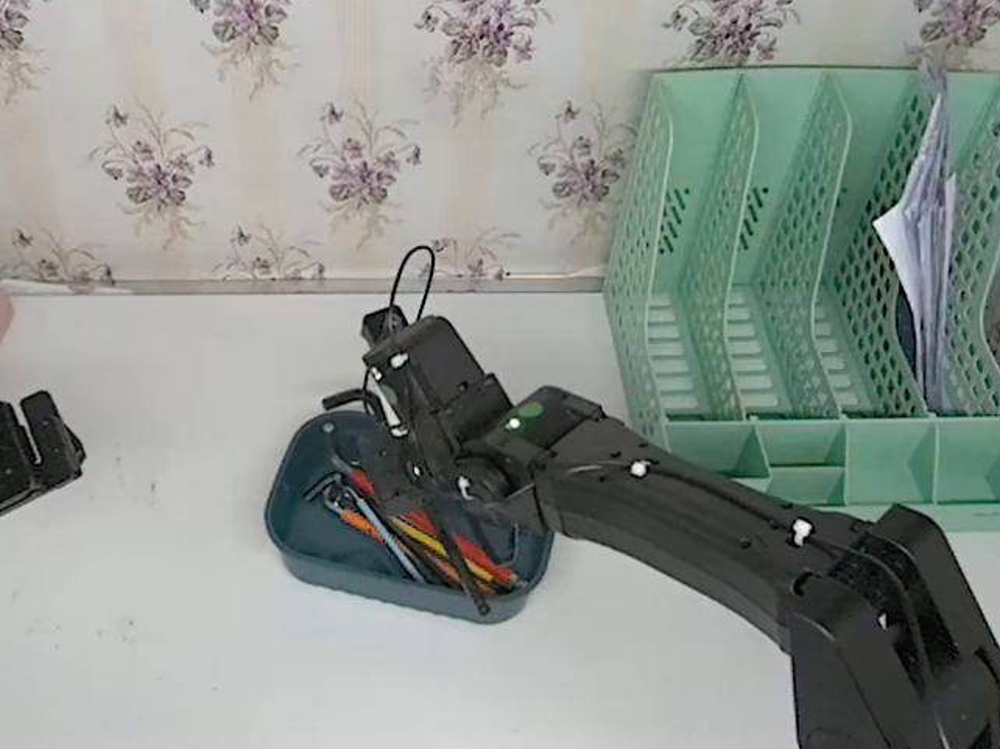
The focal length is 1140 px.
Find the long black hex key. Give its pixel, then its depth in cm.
(380, 523), 101.6 cm
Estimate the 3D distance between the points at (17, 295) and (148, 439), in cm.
26.9
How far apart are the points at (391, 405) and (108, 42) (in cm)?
52.7
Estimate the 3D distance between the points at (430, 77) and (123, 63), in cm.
29.2
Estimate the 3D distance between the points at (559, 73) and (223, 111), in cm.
32.8
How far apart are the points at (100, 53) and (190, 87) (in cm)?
8.9
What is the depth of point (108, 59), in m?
1.07
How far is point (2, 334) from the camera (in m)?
1.19
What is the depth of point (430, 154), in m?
1.16
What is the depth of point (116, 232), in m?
1.22
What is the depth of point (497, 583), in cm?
99.3
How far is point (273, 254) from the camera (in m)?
1.25
